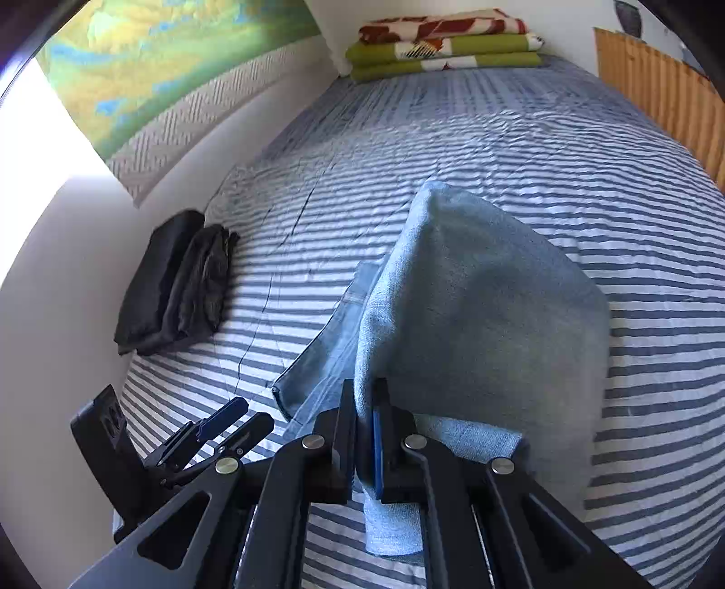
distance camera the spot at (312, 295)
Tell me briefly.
It's 33.5cm away.

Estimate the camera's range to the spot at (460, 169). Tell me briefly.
About 36.7cm from the camera.

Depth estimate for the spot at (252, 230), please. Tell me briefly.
Its depth is about 47.8cm.

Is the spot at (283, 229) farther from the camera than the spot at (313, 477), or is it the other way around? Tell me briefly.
Farther: the spot at (283, 229)

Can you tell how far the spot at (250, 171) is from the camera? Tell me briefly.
67.0cm from the camera.

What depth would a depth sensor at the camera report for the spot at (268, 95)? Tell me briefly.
It's about 71.5cm away.

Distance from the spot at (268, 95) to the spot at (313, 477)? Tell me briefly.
It's about 108.7cm.

